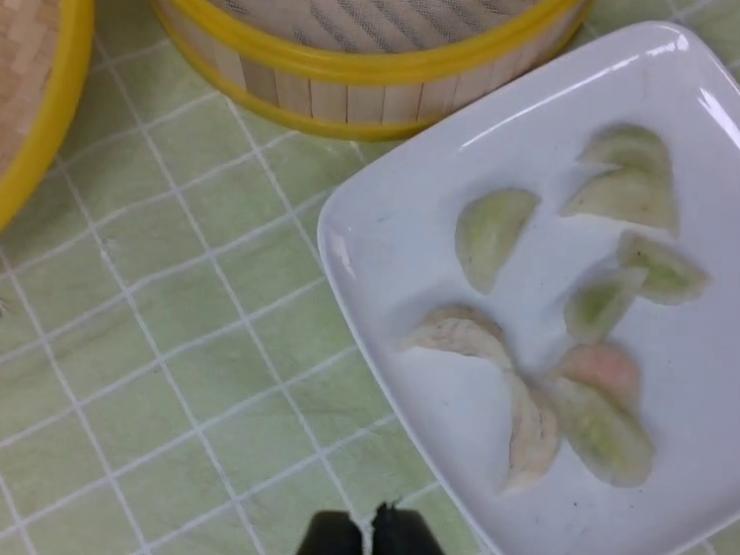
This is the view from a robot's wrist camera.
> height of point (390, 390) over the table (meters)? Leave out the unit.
0.020
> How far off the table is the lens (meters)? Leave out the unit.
0.441
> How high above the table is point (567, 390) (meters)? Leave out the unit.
0.016
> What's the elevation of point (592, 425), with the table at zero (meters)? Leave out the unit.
0.025
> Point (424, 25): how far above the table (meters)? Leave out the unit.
0.025
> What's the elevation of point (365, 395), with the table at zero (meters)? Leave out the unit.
0.000
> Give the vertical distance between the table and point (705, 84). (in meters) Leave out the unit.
0.019
